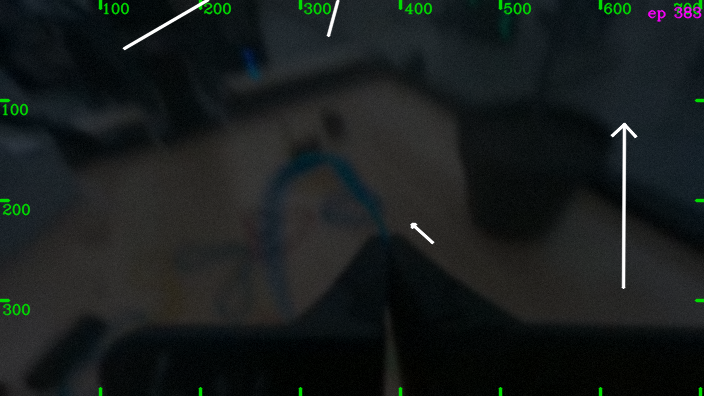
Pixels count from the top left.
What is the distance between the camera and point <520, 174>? 10.5 inches
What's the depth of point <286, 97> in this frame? 24.8 inches
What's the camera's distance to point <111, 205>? 17.5 inches
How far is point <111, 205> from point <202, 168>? 4.6 inches
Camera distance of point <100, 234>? 15.9 inches
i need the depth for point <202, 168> 19.3 inches
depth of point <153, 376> 1.4 inches
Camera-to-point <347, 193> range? 16.4 inches
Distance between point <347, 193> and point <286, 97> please 11.6 inches
